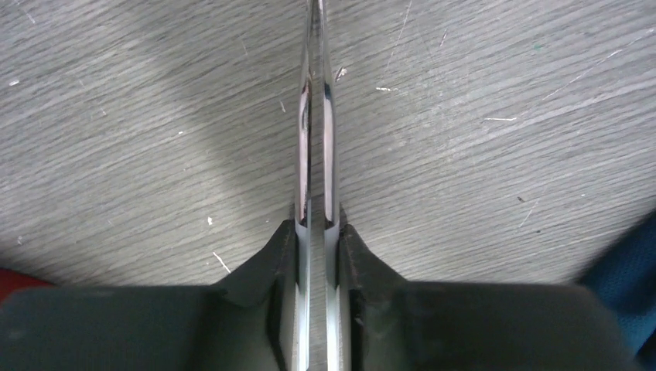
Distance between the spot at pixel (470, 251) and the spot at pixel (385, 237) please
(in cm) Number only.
4.2
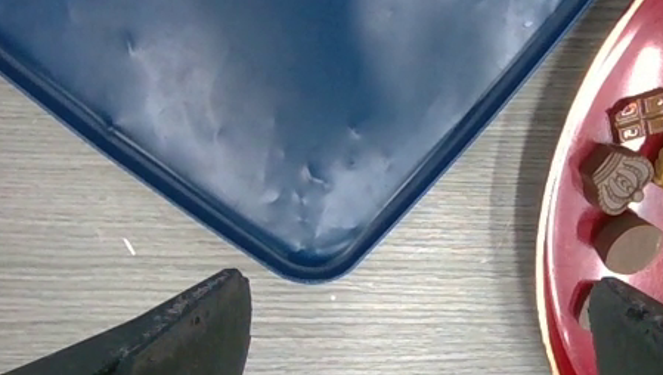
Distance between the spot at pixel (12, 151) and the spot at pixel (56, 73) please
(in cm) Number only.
3.6
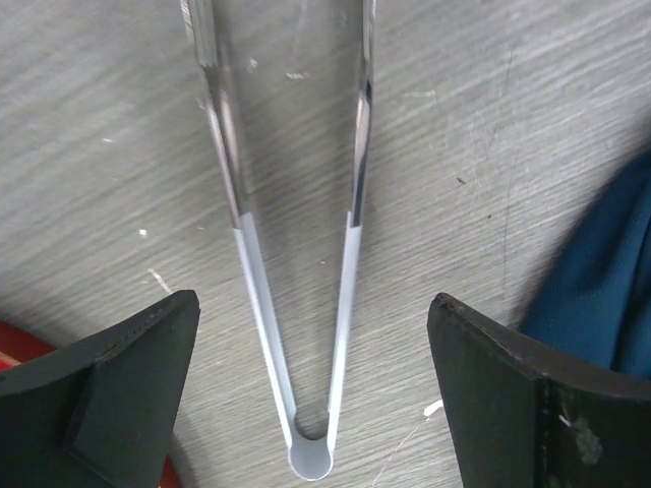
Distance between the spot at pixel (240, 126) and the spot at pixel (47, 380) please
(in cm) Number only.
12.8
